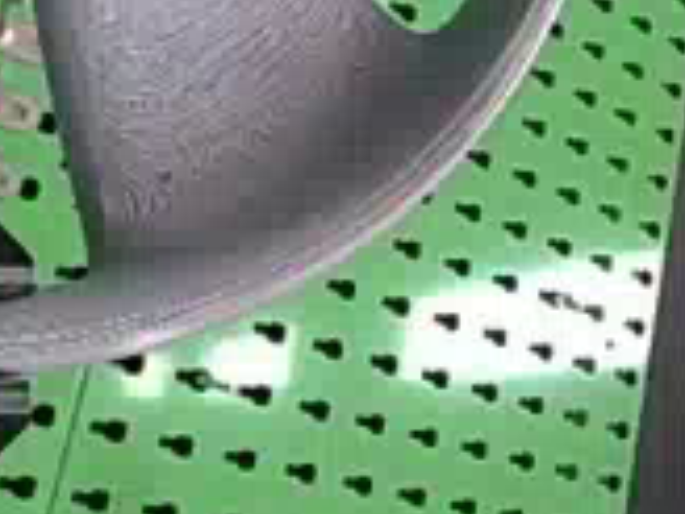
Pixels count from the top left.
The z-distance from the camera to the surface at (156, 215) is 17.4 centimetres.
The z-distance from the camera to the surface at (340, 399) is 70.7 centimetres.
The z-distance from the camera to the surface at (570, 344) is 80.4 centimetres.
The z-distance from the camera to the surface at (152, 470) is 64.2 centimetres.
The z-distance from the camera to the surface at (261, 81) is 18.5 centimetres.
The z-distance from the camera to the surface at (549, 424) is 78.1 centimetres.
